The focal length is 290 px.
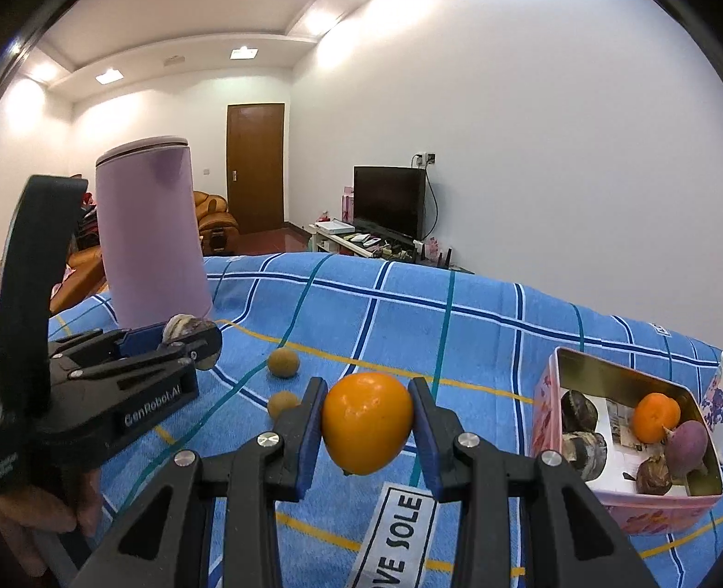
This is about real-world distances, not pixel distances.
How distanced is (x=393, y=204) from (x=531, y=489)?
6.209 feet

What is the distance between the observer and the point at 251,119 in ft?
11.476

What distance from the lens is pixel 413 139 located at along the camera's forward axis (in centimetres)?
170.9

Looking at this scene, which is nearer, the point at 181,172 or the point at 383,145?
the point at 181,172

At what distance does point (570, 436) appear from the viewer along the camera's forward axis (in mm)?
130

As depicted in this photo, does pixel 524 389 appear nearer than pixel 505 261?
Yes

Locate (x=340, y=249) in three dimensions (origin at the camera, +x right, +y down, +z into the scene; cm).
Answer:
(-16.0, -34.3, 215.5)

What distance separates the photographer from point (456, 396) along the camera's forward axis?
0.221 metres

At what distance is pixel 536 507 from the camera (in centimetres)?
4.9

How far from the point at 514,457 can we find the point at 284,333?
0.849 ft

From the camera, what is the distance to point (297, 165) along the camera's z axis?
3.664 meters

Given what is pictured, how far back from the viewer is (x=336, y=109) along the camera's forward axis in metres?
2.497

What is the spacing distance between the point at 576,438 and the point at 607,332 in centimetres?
17.8

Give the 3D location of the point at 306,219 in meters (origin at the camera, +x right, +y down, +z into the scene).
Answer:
(-0.726, -0.999, 3.645)

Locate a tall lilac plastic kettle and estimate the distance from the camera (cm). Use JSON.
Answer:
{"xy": [152, 234], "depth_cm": 22.8}

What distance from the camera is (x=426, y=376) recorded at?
0.796 ft

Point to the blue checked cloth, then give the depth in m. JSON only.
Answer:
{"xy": [482, 336], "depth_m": 0.262}

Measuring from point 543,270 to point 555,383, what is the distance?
1.216 metres

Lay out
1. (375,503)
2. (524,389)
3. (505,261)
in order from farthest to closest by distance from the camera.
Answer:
(505,261), (524,389), (375,503)

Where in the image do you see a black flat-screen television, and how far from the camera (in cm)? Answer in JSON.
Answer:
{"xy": [390, 201], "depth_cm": 184.1}
